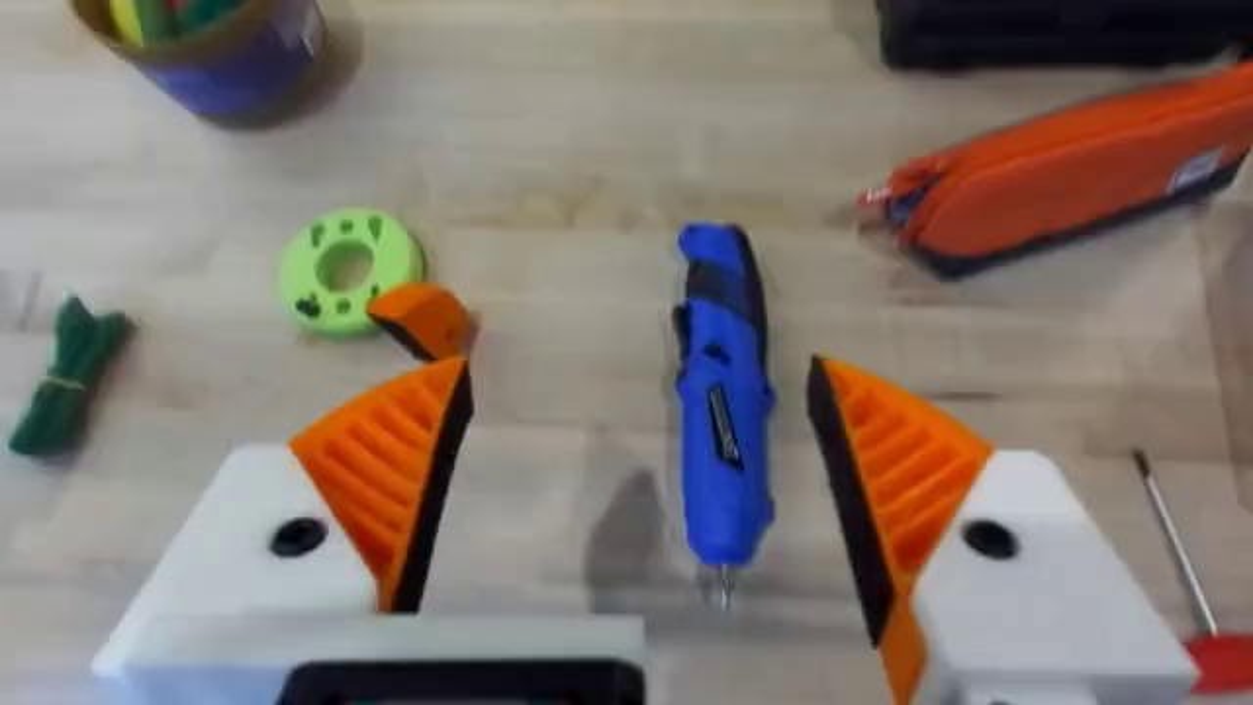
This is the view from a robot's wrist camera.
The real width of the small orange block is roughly 4.1 cm.
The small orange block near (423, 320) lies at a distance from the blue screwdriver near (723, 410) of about 17.1 cm.
